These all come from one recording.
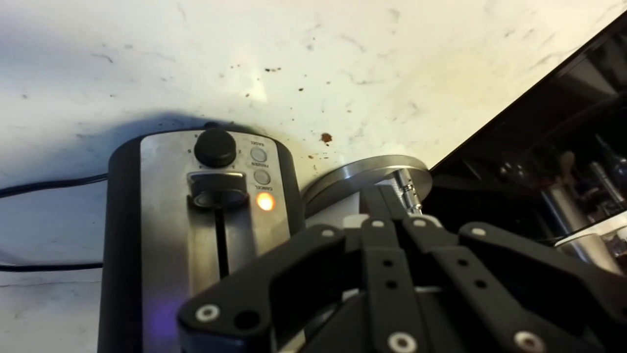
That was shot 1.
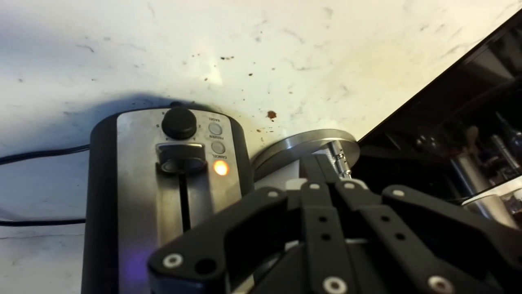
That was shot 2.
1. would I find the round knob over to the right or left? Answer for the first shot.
Left.
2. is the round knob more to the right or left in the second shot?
Left.
